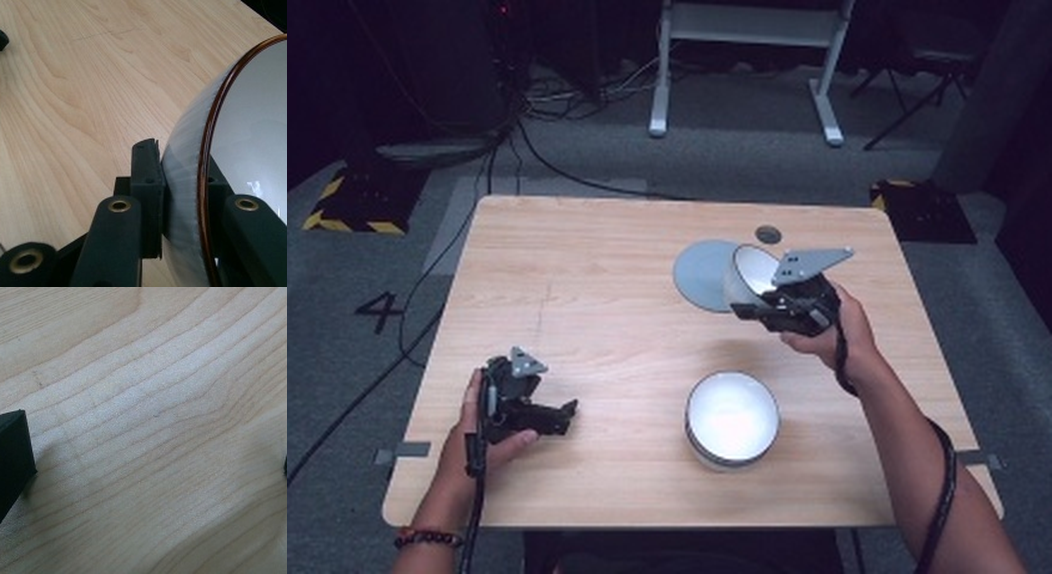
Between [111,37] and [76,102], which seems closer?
[76,102]

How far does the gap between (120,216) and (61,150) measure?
213 mm

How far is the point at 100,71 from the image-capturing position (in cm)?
33.6

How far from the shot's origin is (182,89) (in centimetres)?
33.1

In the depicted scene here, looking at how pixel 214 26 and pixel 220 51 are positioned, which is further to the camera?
pixel 214 26

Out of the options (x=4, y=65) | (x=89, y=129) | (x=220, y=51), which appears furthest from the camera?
(x=220, y=51)

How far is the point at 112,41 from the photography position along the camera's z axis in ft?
1.226

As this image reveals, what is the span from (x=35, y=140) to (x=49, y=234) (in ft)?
0.318

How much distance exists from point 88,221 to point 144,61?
0.719 feet

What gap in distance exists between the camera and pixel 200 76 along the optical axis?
34.7 centimetres

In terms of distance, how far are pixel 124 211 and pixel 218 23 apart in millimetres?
431

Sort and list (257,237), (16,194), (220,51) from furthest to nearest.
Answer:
1. (220,51)
2. (16,194)
3. (257,237)

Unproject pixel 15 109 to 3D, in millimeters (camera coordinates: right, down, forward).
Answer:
(-137, -37, 292)

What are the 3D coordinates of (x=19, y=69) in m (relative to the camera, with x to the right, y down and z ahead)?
(-0.150, -0.090, 0.327)

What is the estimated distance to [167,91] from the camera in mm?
326

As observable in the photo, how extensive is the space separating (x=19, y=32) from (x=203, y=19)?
0.277 meters

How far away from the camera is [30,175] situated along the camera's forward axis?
0.248m

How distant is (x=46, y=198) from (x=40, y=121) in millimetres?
89

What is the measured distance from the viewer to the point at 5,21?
38.1cm

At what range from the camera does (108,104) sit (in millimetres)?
306

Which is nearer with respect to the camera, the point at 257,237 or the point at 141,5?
the point at 257,237

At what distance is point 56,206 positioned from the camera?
0.233 meters

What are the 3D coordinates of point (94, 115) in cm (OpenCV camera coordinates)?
(-5.3, -3.0, 29.5)
